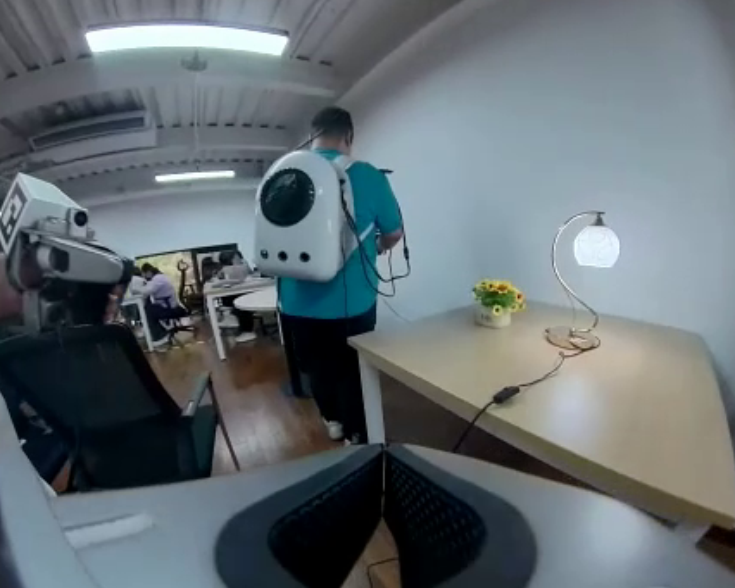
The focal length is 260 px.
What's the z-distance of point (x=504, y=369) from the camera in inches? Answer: 21.1 in
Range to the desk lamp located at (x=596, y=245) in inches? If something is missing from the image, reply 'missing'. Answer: 21.5 in
